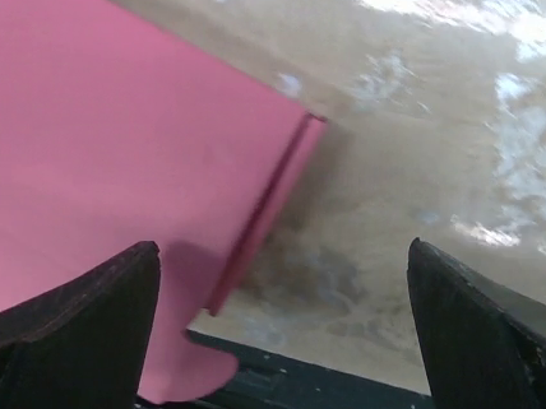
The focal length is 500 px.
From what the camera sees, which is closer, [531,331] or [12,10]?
[531,331]

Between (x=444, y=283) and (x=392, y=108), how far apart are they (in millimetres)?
84

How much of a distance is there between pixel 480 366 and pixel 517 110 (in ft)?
0.364

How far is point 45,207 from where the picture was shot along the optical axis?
163mm

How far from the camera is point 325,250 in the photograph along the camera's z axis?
0.643 feet

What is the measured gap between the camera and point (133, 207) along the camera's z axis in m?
0.162

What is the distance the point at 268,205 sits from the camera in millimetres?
169

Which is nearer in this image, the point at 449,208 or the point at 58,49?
the point at 58,49

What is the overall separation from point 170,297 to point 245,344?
2.42 inches

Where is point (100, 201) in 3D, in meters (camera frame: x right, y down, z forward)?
(-0.055, -0.001, 0.162)

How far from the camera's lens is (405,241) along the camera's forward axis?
0.622 ft

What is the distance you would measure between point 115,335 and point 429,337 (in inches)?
2.97

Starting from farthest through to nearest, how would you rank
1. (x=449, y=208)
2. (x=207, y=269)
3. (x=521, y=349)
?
(x=449, y=208) → (x=207, y=269) → (x=521, y=349)

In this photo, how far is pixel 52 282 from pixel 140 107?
0.063m

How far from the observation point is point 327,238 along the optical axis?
0.639 ft

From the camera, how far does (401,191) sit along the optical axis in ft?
0.608

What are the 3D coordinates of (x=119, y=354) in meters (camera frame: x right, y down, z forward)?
(-0.034, 0.034, 0.114)

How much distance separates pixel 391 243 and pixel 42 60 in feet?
0.451

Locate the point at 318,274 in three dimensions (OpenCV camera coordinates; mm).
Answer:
(18, 28, 199)

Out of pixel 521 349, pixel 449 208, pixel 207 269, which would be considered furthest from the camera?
pixel 449 208

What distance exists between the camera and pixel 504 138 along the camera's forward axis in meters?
0.174

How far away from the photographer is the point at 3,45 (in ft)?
0.537

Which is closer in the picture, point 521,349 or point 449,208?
point 521,349
